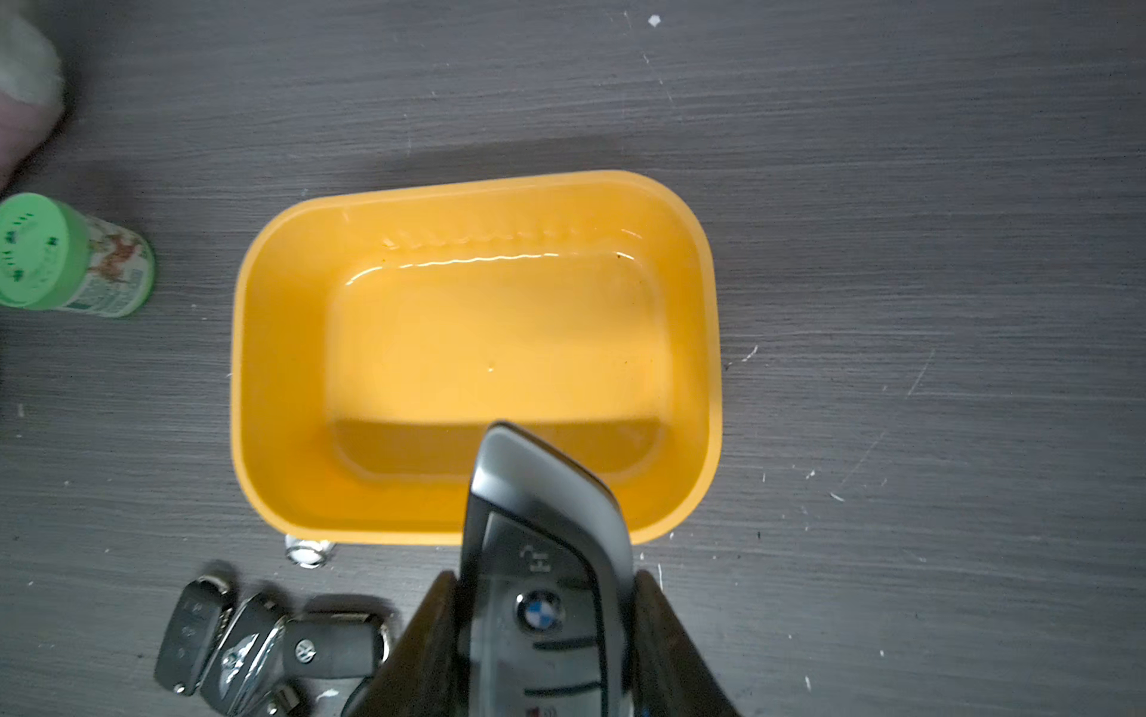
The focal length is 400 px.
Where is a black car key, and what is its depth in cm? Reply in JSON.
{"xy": [205, 603], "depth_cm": 26.3}
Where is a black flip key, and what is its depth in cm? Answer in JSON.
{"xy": [332, 646], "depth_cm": 24.8}
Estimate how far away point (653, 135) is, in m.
0.256
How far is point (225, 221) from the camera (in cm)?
29.7
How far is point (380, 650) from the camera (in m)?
0.249
